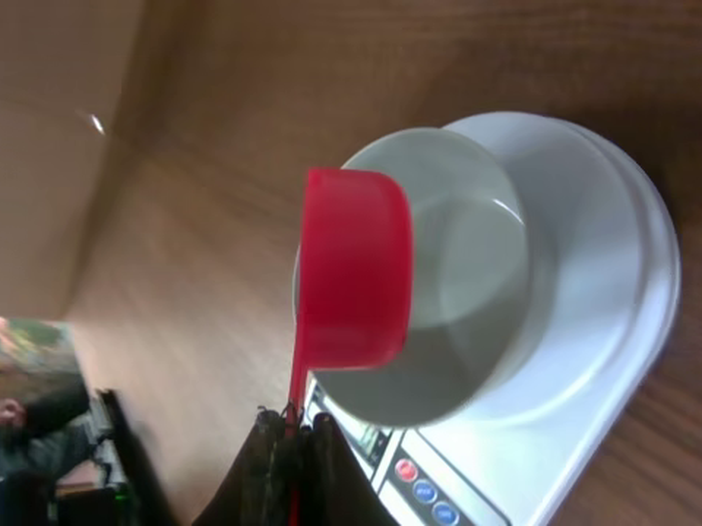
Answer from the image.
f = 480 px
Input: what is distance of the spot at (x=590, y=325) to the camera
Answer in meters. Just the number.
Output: 0.18
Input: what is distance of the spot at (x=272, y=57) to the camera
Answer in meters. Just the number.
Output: 0.45
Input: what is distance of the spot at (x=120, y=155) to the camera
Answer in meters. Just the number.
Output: 0.77
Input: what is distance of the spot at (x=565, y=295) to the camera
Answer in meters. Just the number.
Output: 0.19
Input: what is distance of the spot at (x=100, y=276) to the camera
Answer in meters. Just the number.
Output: 0.75
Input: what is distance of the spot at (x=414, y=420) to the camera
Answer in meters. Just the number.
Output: 0.18
